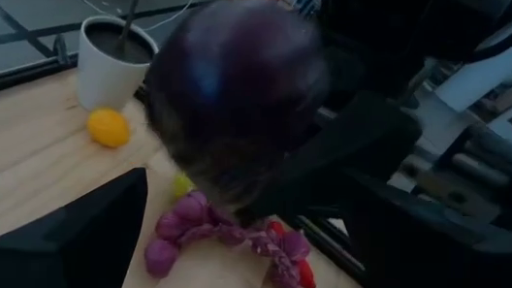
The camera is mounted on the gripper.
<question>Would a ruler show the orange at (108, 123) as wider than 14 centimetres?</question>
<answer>Nope.</answer>
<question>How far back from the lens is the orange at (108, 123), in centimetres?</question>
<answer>About 51.8 centimetres.</answer>
